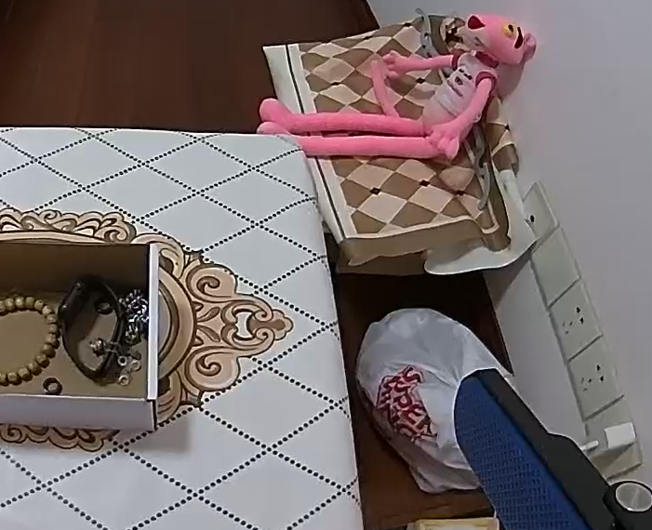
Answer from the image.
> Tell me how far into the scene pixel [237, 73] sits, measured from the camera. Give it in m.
Roughly 1.32 m.
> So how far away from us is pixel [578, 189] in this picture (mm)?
Roughly 747 mm.
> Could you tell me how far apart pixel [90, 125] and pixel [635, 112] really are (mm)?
Roughly 1032 mm.
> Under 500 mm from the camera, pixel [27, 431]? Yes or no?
Yes.
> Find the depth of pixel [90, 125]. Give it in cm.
Roughly 113 cm.
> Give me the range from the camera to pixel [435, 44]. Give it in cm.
Roughly 100 cm.
